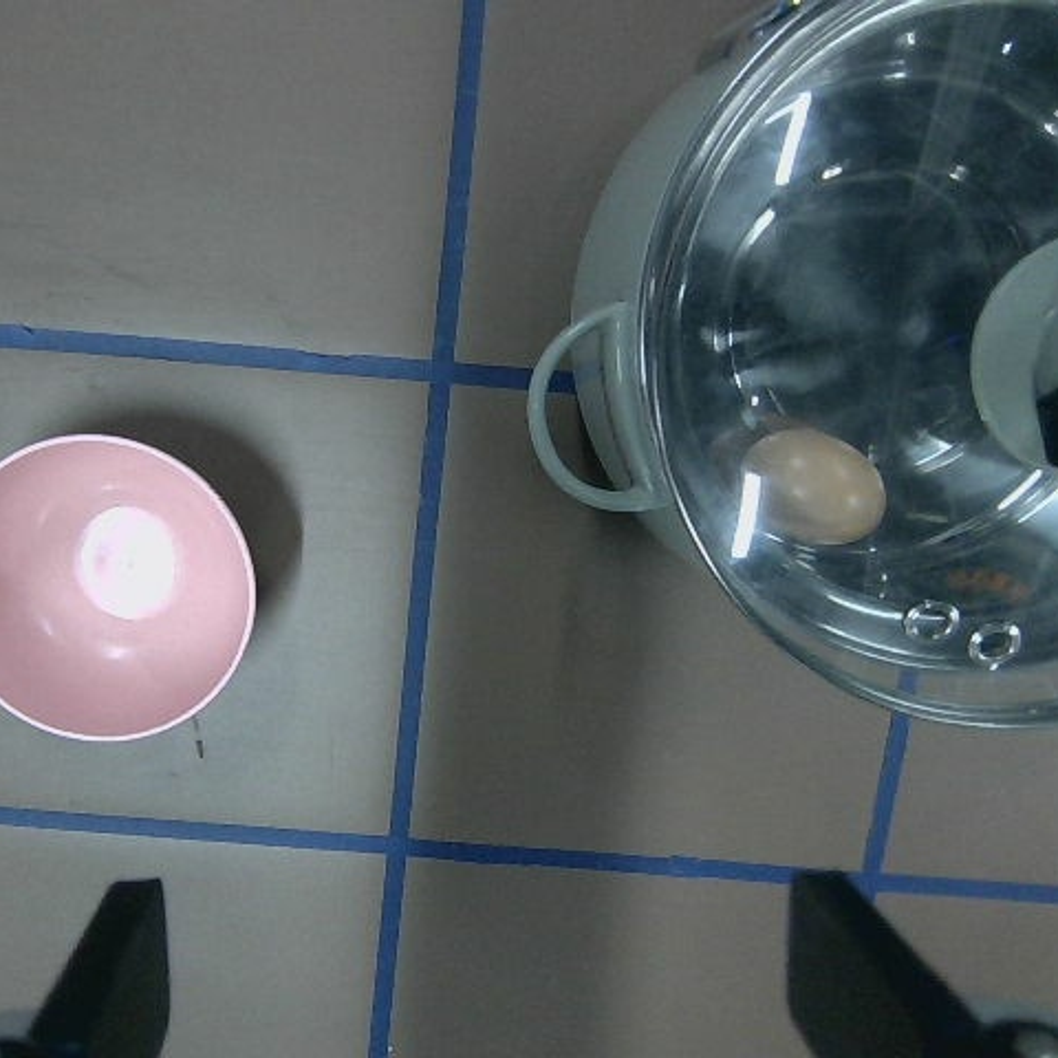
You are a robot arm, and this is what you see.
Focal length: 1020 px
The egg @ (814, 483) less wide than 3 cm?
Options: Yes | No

No

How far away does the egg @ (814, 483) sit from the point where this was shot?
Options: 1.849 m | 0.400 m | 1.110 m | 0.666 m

0.400 m

